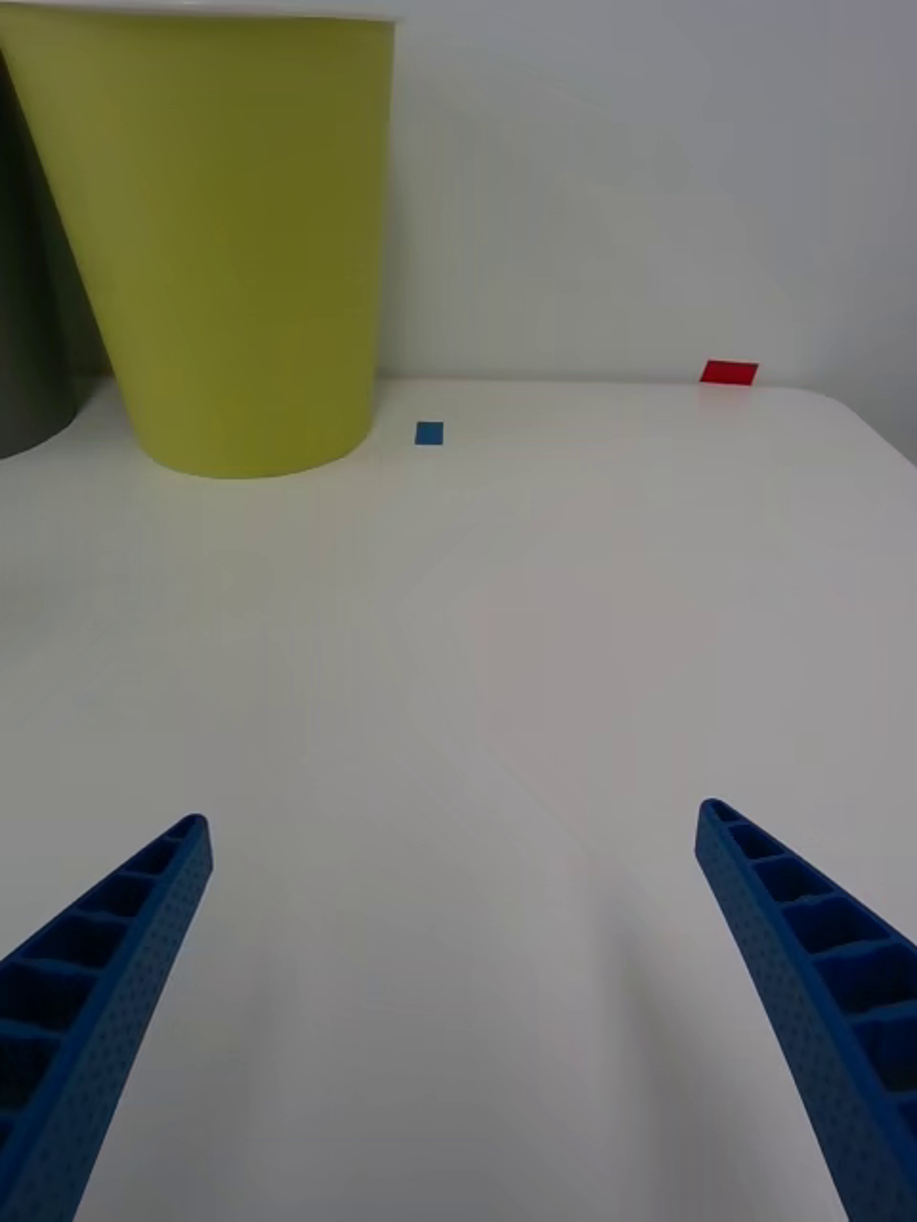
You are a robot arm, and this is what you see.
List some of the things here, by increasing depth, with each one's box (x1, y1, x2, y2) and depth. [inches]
1. yellow bucket: [0, 2, 394, 477]; 13.7 in
2. blue square sticker: [415, 422, 443, 445]; 20.4 in

